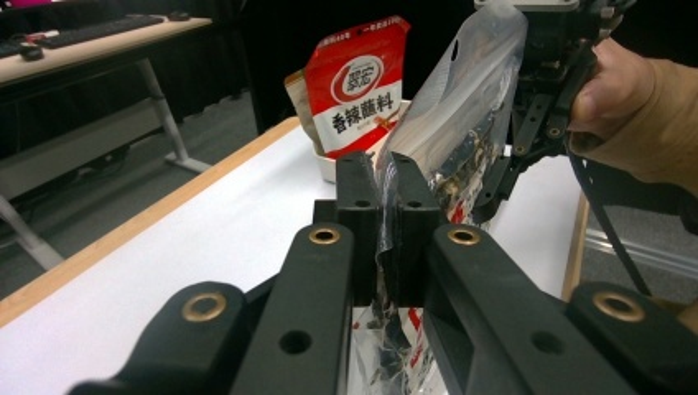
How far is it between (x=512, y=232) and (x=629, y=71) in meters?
0.228

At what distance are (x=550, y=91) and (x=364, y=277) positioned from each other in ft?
0.682

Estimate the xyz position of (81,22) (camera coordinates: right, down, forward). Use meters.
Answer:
(-1.195, -0.786, 1.589)

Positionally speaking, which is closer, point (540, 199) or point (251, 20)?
point (540, 199)

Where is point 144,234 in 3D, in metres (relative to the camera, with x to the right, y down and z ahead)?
(-0.281, 0.052, 0.490)

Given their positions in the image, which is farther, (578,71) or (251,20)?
(251,20)

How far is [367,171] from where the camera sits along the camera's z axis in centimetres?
10.3

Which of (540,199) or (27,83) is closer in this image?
(540,199)

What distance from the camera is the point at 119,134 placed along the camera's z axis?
1.677 meters

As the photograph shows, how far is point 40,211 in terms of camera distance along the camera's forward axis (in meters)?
1.718

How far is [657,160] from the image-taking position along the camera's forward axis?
0.312m

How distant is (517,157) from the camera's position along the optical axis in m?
0.216

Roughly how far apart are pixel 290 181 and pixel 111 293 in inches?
10.96

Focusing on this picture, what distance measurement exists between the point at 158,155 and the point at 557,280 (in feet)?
7.214

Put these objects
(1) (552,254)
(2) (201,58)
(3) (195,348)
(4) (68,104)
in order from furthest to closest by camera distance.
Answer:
(2) (201,58), (4) (68,104), (1) (552,254), (3) (195,348)

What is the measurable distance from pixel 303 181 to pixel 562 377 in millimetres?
532

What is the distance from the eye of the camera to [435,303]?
0.079 m

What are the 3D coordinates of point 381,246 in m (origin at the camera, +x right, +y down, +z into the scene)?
(0.008, 0.012, 0.087)

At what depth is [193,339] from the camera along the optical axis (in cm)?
5.1

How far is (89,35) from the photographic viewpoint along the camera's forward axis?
47.70 inches

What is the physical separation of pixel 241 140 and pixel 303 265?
2.223 meters

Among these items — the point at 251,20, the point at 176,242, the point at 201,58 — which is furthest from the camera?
the point at 201,58

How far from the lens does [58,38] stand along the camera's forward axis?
1192 mm
